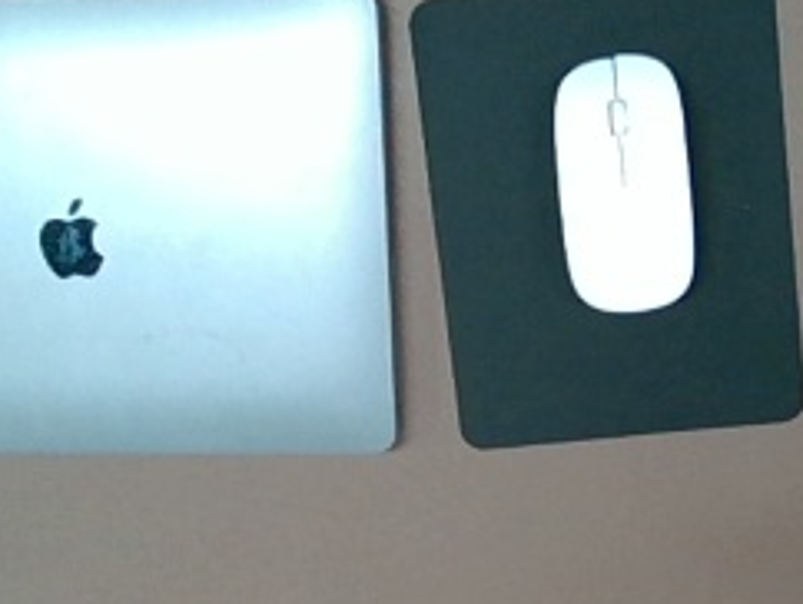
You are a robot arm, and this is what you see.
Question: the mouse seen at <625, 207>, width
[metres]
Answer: ~0.059 metres

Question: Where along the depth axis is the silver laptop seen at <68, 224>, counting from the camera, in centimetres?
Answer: ~60.1 centimetres

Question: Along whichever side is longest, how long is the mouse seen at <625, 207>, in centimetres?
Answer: ~11.5 centimetres

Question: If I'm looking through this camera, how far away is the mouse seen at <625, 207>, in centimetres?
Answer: ~57.8 centimetres

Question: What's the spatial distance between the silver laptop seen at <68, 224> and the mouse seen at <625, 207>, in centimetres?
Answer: ~26.1 centimetres

